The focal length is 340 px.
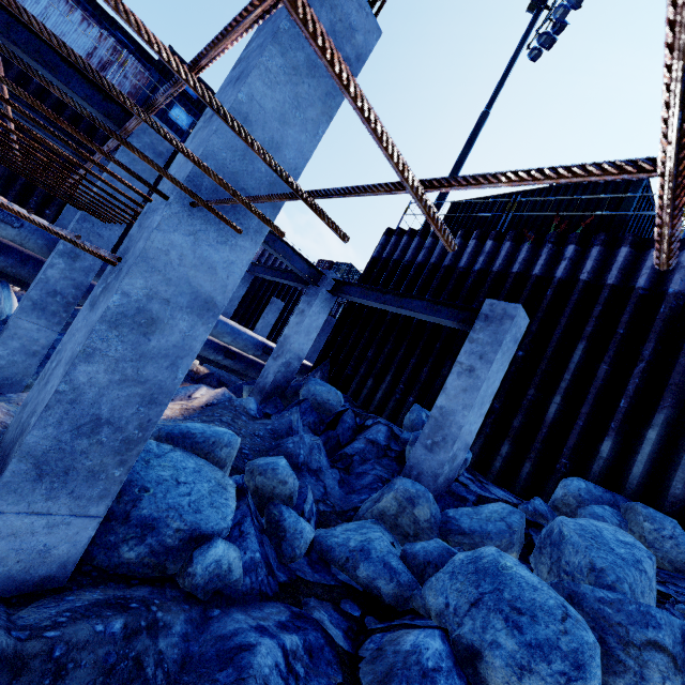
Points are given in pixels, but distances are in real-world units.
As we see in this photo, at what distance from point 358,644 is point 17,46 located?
27.4 ft

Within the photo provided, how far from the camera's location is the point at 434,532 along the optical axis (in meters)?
4.24

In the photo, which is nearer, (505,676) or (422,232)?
(505,676)

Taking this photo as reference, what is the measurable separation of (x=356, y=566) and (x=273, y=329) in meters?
22.1

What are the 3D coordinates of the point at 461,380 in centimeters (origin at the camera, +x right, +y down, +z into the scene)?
(201, 64, 577)

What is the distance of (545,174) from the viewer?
640 mm

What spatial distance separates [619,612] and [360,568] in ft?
6.71

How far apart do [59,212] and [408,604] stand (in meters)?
16.3

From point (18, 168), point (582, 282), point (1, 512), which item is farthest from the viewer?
point (582, 282)

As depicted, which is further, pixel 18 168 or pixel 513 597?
pixel 18 168

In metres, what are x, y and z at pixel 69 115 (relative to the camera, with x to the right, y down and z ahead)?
(-9.65, -8.03, 12.09)

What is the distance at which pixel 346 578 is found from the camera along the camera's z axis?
11.0ft

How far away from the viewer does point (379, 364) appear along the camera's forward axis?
397 inches

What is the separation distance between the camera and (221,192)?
2.18 metres

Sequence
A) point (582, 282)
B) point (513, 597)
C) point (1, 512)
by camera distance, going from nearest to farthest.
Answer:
point (1, 512) → point (513, 597) → point (582, 282)

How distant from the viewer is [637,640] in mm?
2426

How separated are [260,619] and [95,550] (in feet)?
4.17

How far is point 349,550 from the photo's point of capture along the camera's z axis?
353 centimetres

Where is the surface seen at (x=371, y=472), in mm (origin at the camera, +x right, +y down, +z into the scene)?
(509, 2247, 5918)

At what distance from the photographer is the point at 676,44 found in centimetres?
36

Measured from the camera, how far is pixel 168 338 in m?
2.20

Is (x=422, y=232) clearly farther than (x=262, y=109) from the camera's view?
Yes

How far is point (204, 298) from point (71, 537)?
5.60ft
